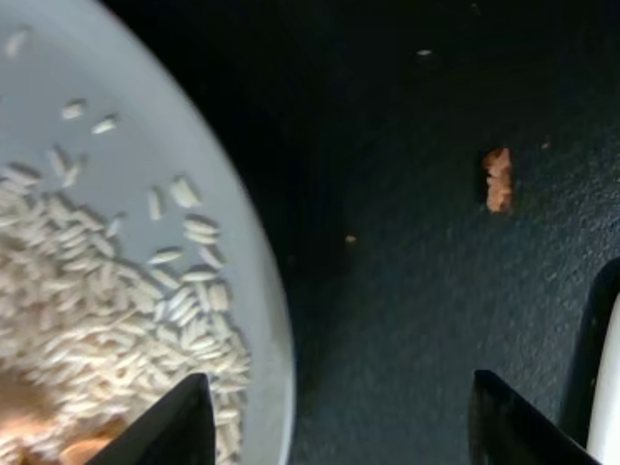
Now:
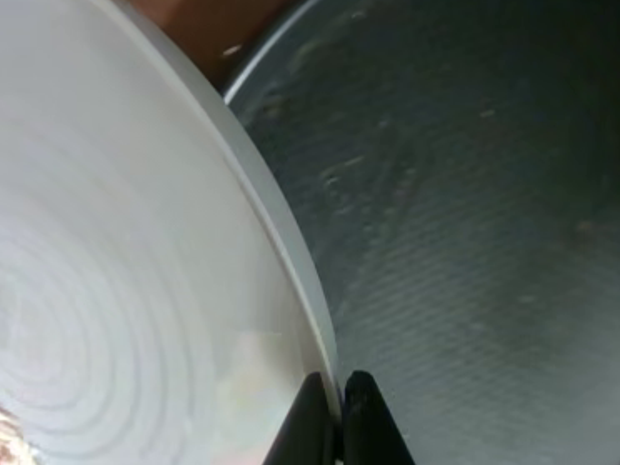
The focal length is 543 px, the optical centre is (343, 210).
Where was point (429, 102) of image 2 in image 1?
out of view
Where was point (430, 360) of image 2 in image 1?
out of view
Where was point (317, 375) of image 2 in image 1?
on the gripper
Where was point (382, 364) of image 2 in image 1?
out of view
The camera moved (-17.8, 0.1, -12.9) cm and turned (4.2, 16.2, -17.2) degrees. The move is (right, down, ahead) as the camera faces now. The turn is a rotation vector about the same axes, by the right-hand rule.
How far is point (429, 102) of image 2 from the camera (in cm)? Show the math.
Same point in image 1: out of view, so can't triangulate
Depth ≈ 21.2 cm
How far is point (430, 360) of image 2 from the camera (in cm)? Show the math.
Same point in image 1: out of view, so can't triangulate
Depth ≈ 23.5 cm
